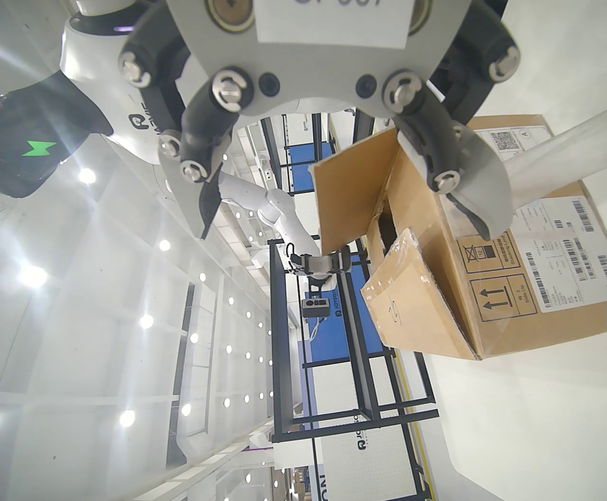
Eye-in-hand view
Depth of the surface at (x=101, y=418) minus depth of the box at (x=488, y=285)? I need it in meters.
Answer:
Approximately 2.92 m.
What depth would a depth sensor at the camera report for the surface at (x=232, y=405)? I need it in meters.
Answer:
Close to 5.13 m.
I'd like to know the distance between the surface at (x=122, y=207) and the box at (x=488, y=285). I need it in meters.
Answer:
I get 5.60 m.
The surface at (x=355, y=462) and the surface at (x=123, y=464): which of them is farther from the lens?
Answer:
The farther one is the surface at (x=123, y=464).
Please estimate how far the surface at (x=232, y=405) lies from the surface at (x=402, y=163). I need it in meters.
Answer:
Straight line: 6.52 m.
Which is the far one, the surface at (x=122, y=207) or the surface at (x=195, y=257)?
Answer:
The surface at (x=195, y=257), I'd say.
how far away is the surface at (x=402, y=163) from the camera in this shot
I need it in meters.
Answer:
0.27 m, roughly.
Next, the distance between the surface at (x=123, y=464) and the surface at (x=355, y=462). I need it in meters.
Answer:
Around 3.69 m.
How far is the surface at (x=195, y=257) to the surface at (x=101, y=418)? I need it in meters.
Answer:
Around 3.35 m, point to point.
